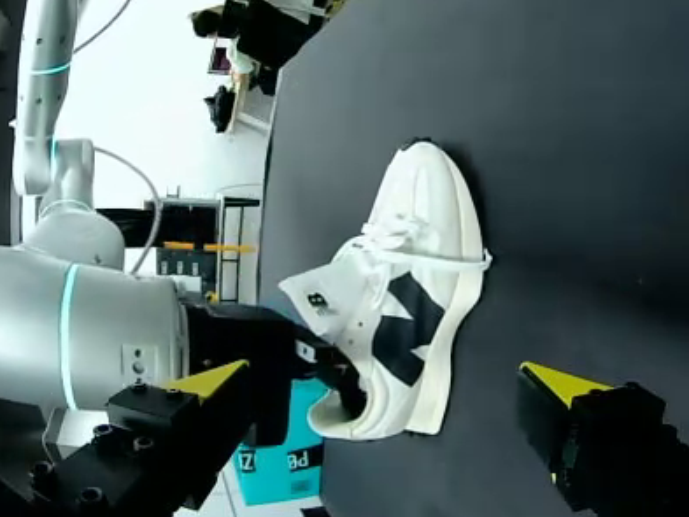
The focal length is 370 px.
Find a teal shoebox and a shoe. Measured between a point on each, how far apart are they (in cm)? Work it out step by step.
Teal shoebox: pixel (277, 474), depth ≈ 55.5 cm
Shoe: pixel (391, 300), depth ≈ 29.0 cm
Gap across the image ≈ 44.3 cm
Depth gap = 55.5 − 29.0 = 26.5 cm
Total distance = √(gap across the image² + depth gap²) = √(44.3² + 26.5²) = 51.6 cm
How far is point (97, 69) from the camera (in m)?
2.292
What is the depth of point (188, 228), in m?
2.456
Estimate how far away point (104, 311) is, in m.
0.165
